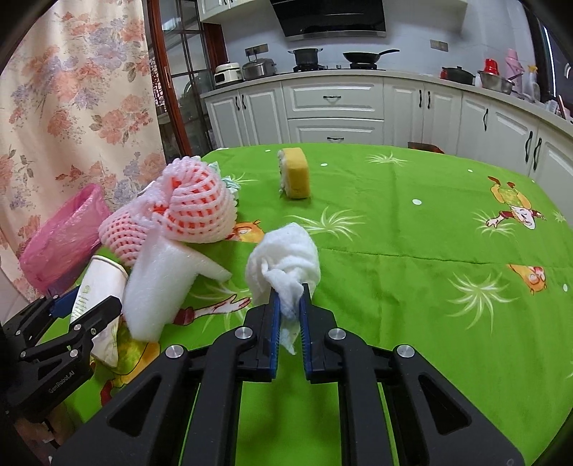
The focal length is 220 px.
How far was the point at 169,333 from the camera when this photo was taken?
15.2 centimetres

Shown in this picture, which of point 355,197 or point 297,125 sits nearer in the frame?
point 355,197

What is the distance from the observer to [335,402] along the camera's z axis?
102mm

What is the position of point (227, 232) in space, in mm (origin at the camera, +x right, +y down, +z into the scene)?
(-59, -4, 209)

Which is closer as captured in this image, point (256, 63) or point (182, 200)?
point (182, 200)

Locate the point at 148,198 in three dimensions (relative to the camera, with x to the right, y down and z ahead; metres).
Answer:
(-0.112, -0.031, 0.151)

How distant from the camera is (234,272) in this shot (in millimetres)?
194

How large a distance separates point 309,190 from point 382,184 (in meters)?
0.101

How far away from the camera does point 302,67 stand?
54.84 inches

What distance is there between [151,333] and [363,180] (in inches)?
11.65

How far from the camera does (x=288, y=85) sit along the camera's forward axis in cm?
136.3

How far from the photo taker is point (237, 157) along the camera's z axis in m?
0.427

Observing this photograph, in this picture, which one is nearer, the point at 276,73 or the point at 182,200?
the point at 182,200

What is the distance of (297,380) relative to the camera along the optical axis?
117 mm

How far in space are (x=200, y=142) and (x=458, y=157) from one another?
2.244 metres

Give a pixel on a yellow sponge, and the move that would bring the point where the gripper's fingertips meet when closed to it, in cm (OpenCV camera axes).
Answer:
(295, 172), offset (0.8, -10.8, 10.9)

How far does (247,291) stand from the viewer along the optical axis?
0.176 meters

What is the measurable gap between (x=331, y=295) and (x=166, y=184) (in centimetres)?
15.3
